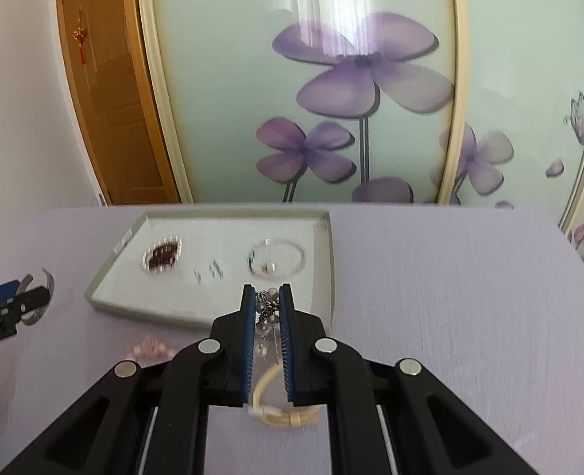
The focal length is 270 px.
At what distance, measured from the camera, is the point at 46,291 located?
0.551 feet

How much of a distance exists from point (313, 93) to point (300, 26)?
0.593 feet

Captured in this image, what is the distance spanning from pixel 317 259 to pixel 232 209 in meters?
0.156

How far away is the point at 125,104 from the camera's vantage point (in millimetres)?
1138

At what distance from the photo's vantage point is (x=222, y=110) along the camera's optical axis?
663 mm

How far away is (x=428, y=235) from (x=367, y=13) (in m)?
0.538

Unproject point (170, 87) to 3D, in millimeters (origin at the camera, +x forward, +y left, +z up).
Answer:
(620, 332, 415)

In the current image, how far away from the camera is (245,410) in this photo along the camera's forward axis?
0.199m

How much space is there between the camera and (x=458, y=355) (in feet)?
0.722

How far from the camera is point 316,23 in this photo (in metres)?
0.504

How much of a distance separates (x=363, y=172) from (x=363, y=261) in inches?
19.06

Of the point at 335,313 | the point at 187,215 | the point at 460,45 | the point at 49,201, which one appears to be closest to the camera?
the point at 335,313

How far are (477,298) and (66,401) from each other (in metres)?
0.480

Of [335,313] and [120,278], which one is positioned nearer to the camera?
[335,313]

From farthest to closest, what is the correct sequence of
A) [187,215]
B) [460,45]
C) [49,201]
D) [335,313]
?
1. [49,201]
2. [460,45]
3. [187,215]
4. [335,313]

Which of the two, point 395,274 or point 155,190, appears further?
point 155,190

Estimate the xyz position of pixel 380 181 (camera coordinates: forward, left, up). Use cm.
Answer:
(76.6, -26.5, 16.1)

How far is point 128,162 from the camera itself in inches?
54.51

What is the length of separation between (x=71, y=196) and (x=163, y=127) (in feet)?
4.287

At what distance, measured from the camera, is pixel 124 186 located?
151.6cm

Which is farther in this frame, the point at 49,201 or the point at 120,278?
the point at 49,201

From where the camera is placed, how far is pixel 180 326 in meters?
0.260

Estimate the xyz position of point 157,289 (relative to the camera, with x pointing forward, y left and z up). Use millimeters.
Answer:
(309, 167, -67)
